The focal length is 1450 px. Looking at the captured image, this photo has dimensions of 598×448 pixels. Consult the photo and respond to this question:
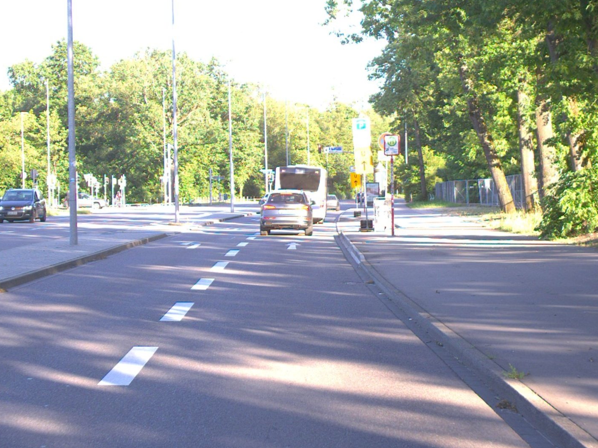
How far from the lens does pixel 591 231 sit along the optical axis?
3554 cm

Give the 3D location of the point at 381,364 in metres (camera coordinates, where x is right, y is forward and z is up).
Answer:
(0.73, 12.97, -1.25)

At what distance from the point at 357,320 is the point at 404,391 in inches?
245

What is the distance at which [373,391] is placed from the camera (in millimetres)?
11190

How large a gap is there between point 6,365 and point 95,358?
0.96 metres

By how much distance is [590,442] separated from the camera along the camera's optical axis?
27.7ft

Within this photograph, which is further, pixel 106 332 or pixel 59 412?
pixel 106 332

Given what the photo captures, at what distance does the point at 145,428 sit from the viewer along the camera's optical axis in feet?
31.0

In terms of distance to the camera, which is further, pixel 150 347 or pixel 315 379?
pixel 150 347

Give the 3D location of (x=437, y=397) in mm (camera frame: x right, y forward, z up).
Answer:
(1040, 10905, -1295)

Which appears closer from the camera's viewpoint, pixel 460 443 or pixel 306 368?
pixel 460 443

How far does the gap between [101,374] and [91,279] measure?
12.1 metres

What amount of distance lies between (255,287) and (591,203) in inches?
607

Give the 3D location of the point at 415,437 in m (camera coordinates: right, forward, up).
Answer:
(0.73, 9.14, -1.33)

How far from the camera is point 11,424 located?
9.43 metres

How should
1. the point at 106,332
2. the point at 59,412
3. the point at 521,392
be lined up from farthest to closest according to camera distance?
the point at 106,332, the point at 521,392, the point at 59,412

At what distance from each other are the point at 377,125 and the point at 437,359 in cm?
3668

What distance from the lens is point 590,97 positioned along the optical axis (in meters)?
36.8

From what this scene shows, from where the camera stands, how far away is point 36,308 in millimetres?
18539

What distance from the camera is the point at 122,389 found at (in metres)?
11.2

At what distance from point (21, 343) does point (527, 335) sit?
16.4ft

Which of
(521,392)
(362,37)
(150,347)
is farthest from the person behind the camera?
(362,37)

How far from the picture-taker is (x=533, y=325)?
594 inches
